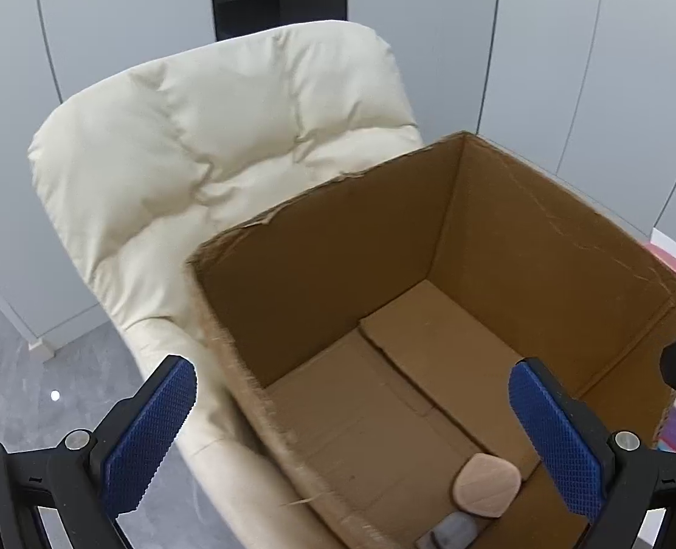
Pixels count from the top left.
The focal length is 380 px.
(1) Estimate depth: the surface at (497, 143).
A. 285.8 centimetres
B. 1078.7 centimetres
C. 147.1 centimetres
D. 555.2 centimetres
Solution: C
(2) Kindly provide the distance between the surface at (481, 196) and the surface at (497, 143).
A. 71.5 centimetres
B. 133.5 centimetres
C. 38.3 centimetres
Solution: B
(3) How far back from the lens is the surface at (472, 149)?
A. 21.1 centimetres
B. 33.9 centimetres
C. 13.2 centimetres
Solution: B
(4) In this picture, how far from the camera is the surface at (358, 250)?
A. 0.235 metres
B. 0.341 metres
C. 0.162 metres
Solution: B
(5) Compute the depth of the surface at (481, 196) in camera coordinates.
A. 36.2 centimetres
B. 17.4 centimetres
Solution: A
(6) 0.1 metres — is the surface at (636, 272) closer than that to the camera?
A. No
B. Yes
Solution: A
